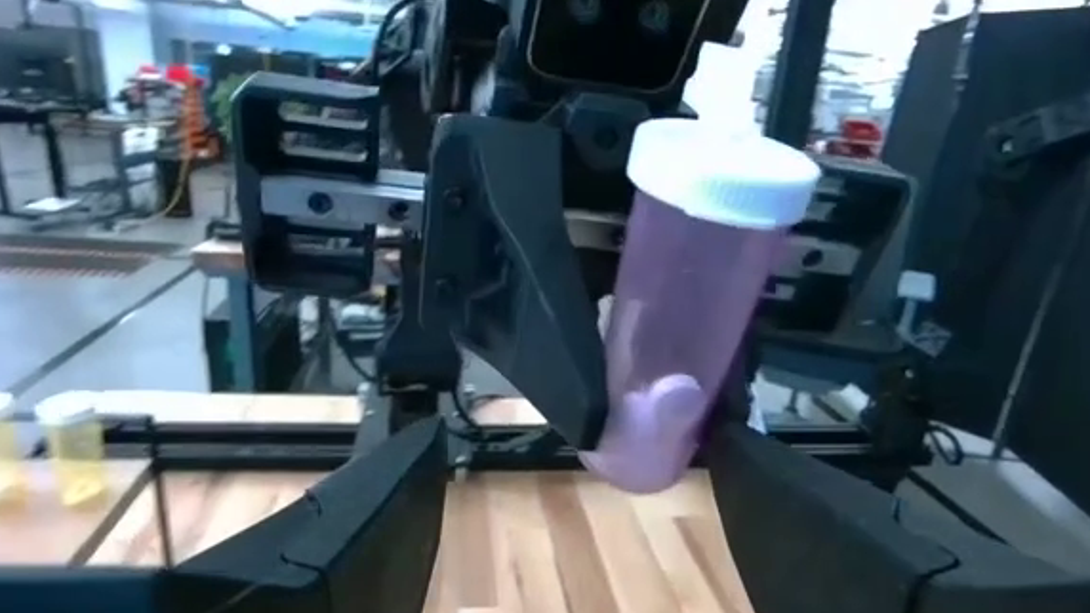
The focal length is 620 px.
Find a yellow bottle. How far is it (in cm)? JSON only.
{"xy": [67, 415], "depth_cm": 33.6}
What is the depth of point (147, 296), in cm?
332.7
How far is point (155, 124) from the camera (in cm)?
433.2
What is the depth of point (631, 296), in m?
0.105
